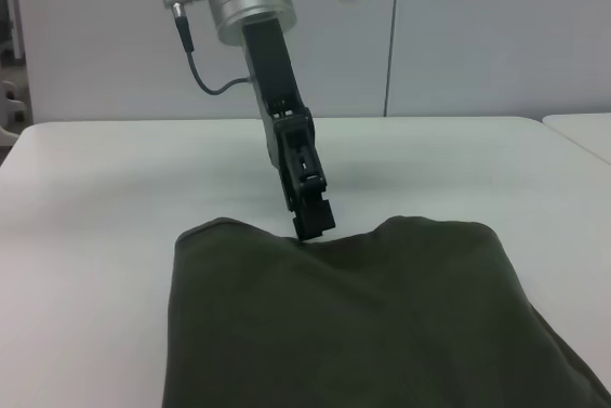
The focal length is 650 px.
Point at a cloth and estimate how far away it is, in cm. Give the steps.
Position in the image: (410, 315)
Endpoints: (169, 313), (536, 313)
Apparent size = 536 − 169 = 367 px
Actual size ≈ 21.9 cm
Distance = focal length × actual size ÷ apparent size = 650 × 21.9 ÷ 367 = 38.8 cm
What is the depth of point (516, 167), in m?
0.666
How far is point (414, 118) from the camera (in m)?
0.806
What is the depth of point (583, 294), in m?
0.445
